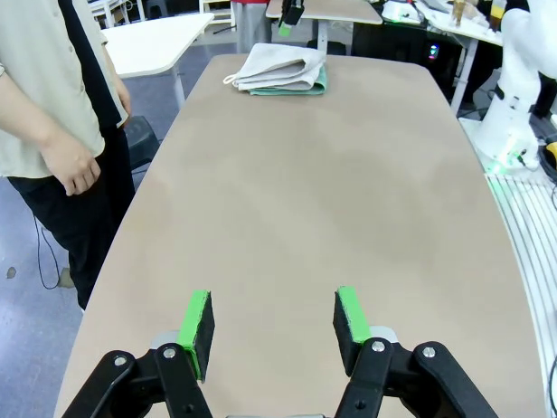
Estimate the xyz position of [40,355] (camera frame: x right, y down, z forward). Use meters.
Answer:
(-1.090, 0.663, 1.108)

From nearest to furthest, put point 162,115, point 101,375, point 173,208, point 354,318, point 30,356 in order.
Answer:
point 101,375 → point 354,318 → point 173,208 → point 30,356 → point 162,115

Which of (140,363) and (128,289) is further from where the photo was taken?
(128,289)

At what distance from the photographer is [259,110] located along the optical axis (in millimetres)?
644

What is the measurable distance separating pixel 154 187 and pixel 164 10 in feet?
15.257

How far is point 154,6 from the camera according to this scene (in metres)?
3.841

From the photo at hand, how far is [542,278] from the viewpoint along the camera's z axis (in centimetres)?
52.0

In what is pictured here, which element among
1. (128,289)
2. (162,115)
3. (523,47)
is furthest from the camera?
(162,115)

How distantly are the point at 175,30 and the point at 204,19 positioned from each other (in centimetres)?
14.3

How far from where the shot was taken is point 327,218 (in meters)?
0.456

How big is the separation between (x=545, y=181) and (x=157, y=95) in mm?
2708

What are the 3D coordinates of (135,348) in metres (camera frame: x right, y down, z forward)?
(-0.167, 0.163, 0.334)

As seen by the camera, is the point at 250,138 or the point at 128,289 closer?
the point at 128,289

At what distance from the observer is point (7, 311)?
122.4 centimetres

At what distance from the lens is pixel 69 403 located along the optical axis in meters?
0.282

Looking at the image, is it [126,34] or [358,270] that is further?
[126,34]

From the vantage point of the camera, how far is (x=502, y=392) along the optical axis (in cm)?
27.7

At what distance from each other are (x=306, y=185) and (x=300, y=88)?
28.1 cm

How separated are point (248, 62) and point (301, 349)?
629mm

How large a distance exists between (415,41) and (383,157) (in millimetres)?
1506

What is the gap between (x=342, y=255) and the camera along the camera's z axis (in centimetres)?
41.6

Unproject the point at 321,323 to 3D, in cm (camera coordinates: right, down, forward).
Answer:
(4.9, 13.0, 35.7)

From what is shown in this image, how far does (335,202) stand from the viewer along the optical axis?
47.7 centimetres
